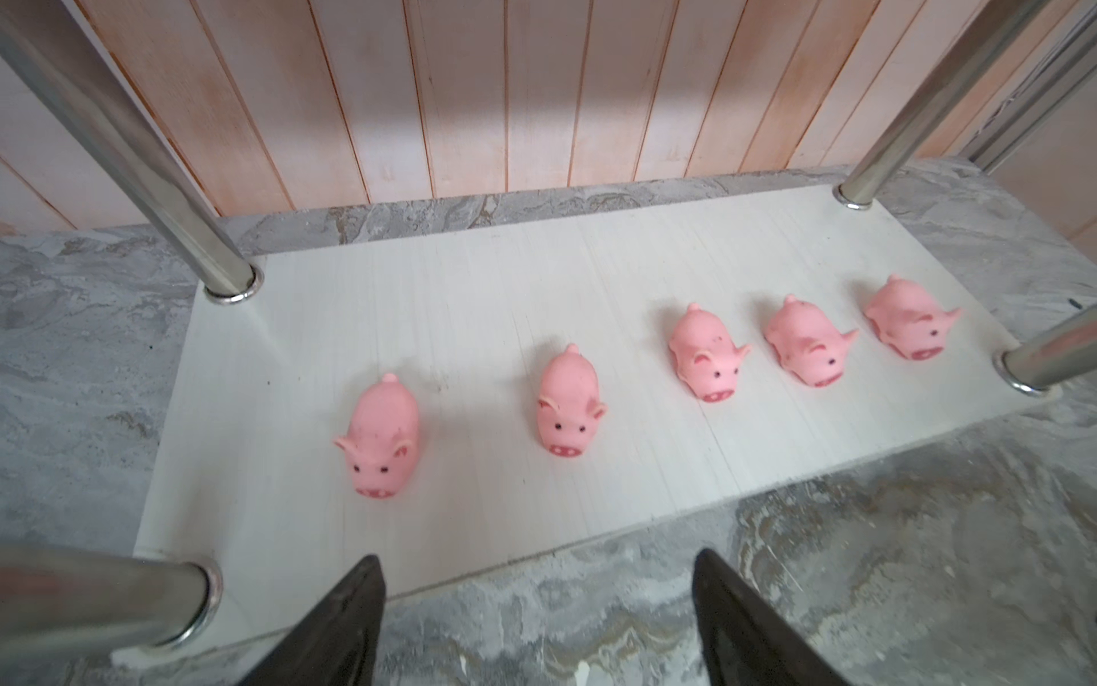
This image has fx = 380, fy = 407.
Q: How wide is the pink pig at pixel (x=379, y=444) from the gripper's point of view, in cm?
A: About 3.3 centimeters.
Q: Can you estimate how far the pink pig at pixel (x=379, y=444) is from the neighbour pig at pixel (x=912, y=324), in cm?
A: About 29.3 centimeters.
Q: Tell me how far into the scene the neighbour pig at pixel (x=912, y=324) sits, measured from the camera. (Unit: cm)
A: About 22.1 centimeters.
Q: If I'm looking through this camera, how far away is the pink pig at pixel (x=379, y=444), in cm?
A: About 16.1 centimeters.
